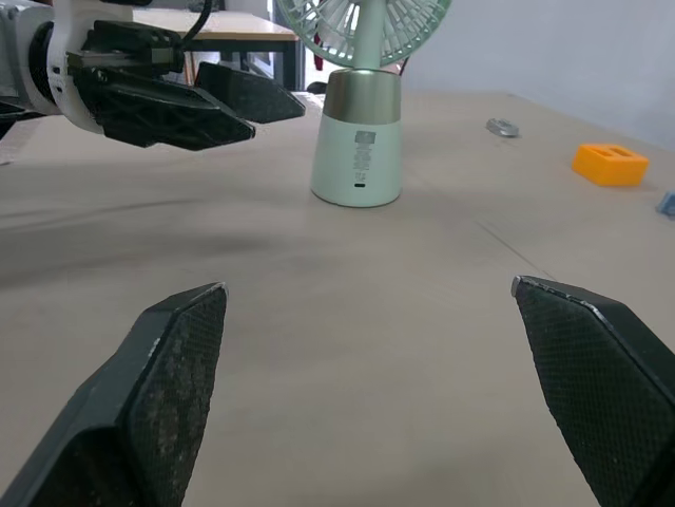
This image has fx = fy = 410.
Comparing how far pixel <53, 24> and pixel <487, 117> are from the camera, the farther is pixel <487, 117>.
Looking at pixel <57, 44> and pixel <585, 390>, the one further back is pixel <57, 44>.
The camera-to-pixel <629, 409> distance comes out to 0.063 meters.
